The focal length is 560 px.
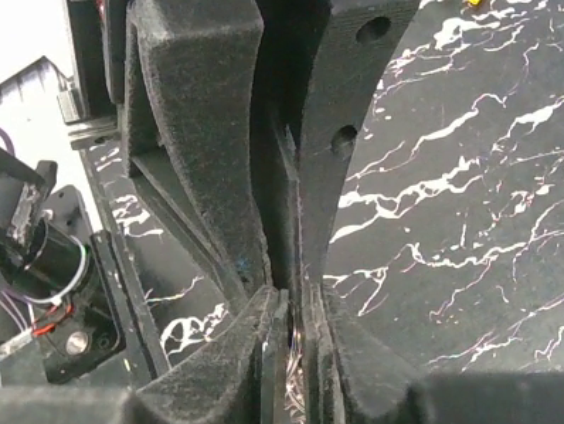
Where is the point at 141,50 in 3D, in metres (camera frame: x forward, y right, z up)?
(0.098, -0.024, 0.028)

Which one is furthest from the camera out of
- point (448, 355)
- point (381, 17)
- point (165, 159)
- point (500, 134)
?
point (500, 134)

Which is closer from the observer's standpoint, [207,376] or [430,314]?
[207,376]

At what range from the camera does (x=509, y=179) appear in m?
0.41

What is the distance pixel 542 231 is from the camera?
0.38 m

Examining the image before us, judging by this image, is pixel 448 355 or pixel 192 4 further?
pixel 448 355

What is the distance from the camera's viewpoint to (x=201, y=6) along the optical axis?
97 millimetres

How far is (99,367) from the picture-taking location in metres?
0.45

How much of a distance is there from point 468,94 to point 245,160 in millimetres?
380

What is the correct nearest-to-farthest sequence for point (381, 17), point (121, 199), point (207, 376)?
point (207, 376) → point (381, 17) → point (121, 199)

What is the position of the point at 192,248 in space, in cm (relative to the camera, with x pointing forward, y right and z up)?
(18.2, -2.9, -1.2)

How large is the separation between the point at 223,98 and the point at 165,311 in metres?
0.37

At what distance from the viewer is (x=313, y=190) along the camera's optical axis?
5.71 inches

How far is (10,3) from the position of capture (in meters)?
0.64

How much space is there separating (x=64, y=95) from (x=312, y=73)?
0.09 meters

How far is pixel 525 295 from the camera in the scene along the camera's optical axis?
361 mm

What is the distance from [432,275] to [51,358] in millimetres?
313

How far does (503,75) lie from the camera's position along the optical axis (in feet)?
1.50

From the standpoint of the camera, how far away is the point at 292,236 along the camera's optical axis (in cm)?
15.1

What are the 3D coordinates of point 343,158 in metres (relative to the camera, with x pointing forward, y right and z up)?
(0.144, 0.016, 0.014)

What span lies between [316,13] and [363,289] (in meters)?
0.31

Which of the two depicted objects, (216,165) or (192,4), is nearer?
(192,4)

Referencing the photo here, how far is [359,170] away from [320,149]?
1.068 feet
